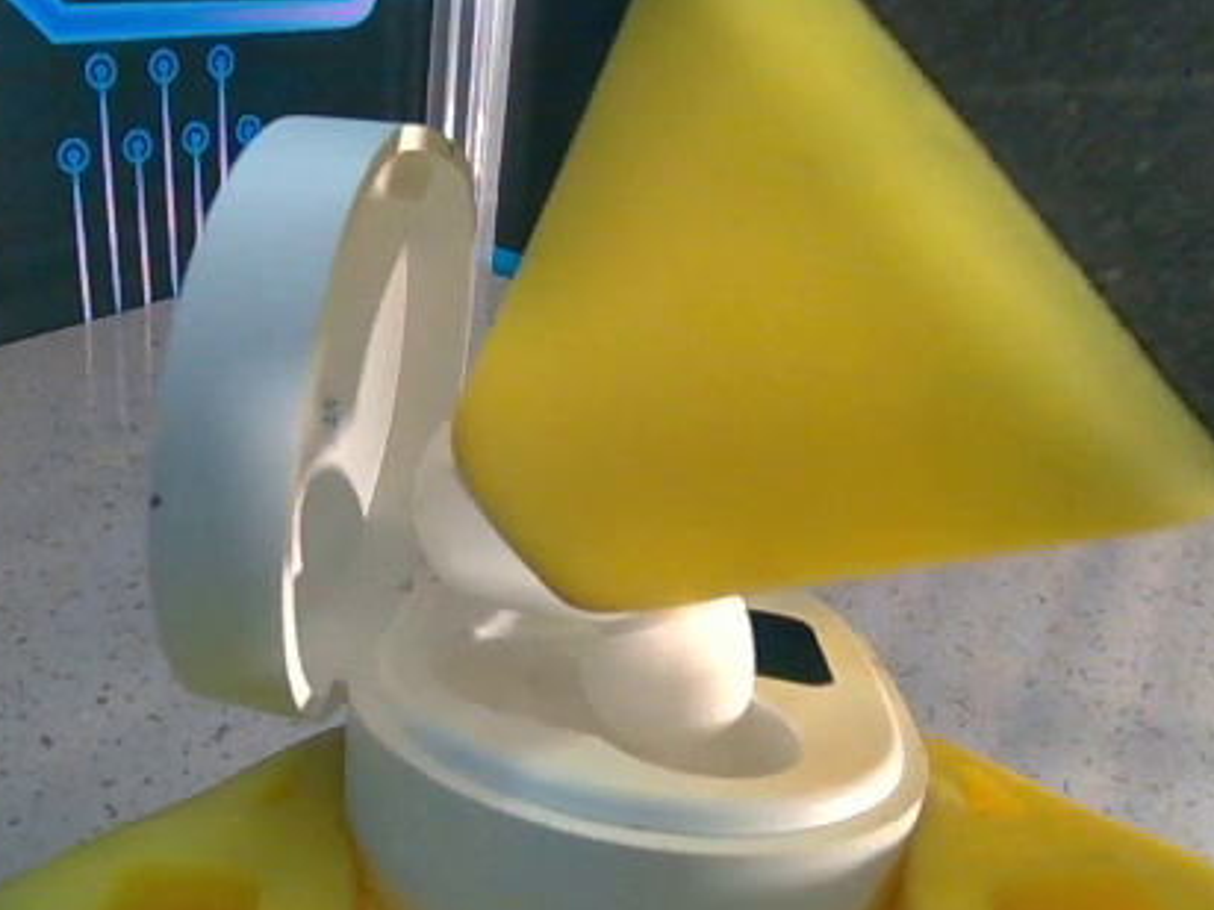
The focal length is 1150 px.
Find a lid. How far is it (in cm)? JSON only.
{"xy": [278, 463], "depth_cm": 6.0}
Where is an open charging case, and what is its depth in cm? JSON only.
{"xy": [611, 855], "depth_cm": 6.1}
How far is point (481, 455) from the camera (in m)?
0.065
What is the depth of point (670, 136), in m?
0.051
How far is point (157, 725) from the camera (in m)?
0.331
